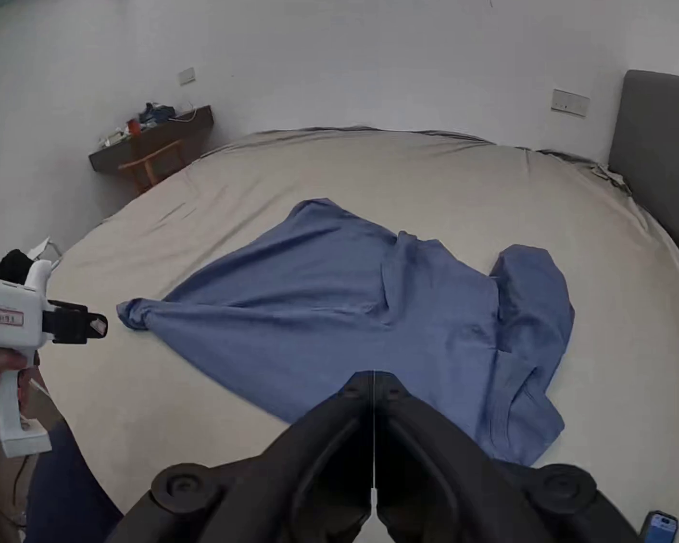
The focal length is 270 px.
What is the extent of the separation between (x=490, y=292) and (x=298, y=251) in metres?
0.348

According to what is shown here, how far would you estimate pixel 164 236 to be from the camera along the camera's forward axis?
2.128 ft

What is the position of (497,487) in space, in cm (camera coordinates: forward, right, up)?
(4.1, 3.3, -4.9)

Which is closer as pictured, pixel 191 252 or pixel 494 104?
pixel 191 252

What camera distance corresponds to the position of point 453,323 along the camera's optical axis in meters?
0.350

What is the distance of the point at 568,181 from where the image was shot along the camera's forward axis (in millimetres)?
672

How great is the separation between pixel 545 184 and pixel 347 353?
79.6cm

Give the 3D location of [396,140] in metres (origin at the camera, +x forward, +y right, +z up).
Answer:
(1.052, 0.233, 0.558)

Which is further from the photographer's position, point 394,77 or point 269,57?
point 269,57

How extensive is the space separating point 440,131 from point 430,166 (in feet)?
1.530

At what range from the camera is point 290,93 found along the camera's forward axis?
1.242 m

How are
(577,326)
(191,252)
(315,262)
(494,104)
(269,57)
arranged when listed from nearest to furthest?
(577,326) < (315,262) < (191,252) < (494,104) < (269,57)

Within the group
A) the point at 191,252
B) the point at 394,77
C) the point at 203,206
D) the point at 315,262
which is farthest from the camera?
the point at 394,77

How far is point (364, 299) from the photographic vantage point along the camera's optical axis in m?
0.409

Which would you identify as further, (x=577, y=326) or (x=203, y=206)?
(x=203, y=206)

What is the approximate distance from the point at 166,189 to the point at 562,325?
1291 millimetres

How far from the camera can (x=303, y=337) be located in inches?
14.65

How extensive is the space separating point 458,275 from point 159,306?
52.2 cm

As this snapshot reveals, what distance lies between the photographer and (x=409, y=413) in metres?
0.077

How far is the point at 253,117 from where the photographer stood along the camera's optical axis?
4.656ft

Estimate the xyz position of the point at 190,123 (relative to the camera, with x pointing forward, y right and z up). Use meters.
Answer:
(1.360, -0.936, 0.877)

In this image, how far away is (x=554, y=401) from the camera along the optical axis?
0.234 m

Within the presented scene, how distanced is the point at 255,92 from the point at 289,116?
0.274 m
